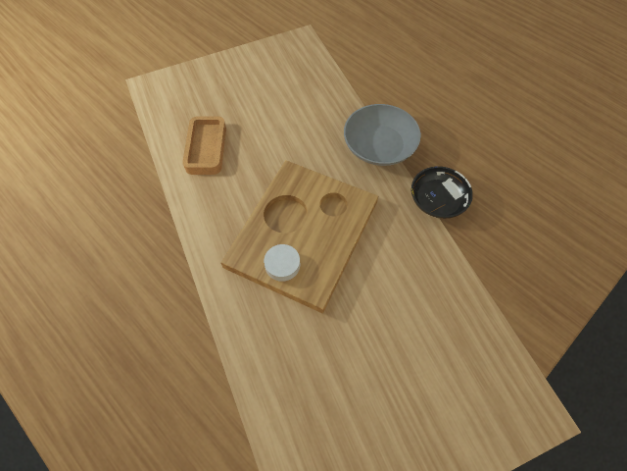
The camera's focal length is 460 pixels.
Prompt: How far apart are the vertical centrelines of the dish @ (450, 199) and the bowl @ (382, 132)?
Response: Approx. 10.2 centimetres.

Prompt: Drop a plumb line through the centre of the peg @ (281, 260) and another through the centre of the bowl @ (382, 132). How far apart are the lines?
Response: Approx. 20.6 centimetres.

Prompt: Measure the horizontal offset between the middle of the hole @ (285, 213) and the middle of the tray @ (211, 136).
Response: Approx. 14.7 centimetres.

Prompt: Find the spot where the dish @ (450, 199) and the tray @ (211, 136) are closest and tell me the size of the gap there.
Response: Approx. 22.8 centimetres.

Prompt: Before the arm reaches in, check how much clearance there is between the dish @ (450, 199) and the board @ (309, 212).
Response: Approx. 3.8 centimetres.

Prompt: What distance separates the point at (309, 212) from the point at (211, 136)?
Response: Approx. 17.0 centimetres.

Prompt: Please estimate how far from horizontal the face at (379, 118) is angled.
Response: Approx. 41 deg.

